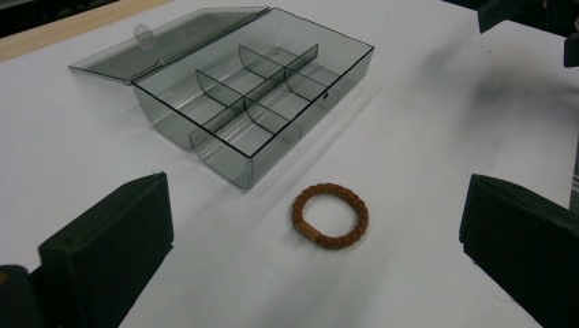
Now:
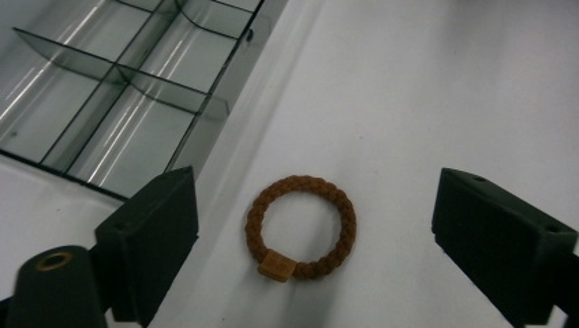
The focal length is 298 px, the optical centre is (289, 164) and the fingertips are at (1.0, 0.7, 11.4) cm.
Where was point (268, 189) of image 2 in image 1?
[313, 186]
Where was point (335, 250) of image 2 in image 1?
[350, 234]
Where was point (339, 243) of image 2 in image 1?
[353, 230]
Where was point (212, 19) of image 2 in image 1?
[301, 88]
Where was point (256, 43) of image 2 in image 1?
[325, 106]
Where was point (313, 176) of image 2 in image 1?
[345, 187]
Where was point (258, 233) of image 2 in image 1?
[301, 210]
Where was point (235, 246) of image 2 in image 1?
[283, 216]
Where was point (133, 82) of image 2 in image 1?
[248, 110]
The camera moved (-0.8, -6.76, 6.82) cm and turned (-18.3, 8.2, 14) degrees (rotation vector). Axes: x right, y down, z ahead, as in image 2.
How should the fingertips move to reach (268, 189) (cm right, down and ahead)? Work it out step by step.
Same point in image 1: (313, 186)
Lens distortion: small
Without the rotation = (313, 186) rotated by (18.3, -8.2, -14) degrees = (263, 89)
Parallax in y = 89 - 189 = -100 px
Pixels from centre = 89 - 164 = -75 px
Depth = (focal length * move down - pixels from centre * move ahead) / parallax = (298 * (-6.76) - (-75) * 6.82) / (-100) = (-2014.48 - (-511.5)) / (-100) = -1502.98 / (-100) = 15.0 cm
Right of the camera = (x - centre x) * depth / focal length = (268 - 289) * 15.0 / 298 = -1.1 cm
Down from the camera = (y - centre y) * depth / focal length = (189 - 164) * 15.0 / 298 = 1.3 cm
From the fingertips = (right, down, depth) - fingertips = (-1.1, 1.3, 15.0) - (1.0, 0.7, 11.4) = (-2.1, 0.6, 3.6) cm
Between the fingers? no
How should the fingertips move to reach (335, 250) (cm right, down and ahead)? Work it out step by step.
Same point in image 1: (350, 234)
Lens distortion: small
Without the rotation = (350, 234) rotated by (18.3, -8.2, -14) degrees = (309, 127)
Parallax in y = 127 - 250 = -123 px
Pixels from centre = 127 - 164 = -37 px
Depth = (focal length * move down - pixels from centre * move ahead) / parallax = (298 * (-6.76) - (-37) * 6.82) / (-123) = (-2014.48 - (-252.34)) / (-123) = -1762.14 / (-123) = 14.3 cm
Right of the camera = (x - centre x) * depth / focal length = (335 - 289) * 14.3 / 298 = 2.2 cm
Down from the camera = (y - centre y) * depth / focal length = (250 - 164) * 14.3 / 298 = 4.1 cm
From the fingertips = (right, down, depth) - fingertips = (2.2, 4.1, 14.3) - (1.0, 0.7, 11.4) = (1.2, 3.4, 2.9) cm
Between the fingers? no
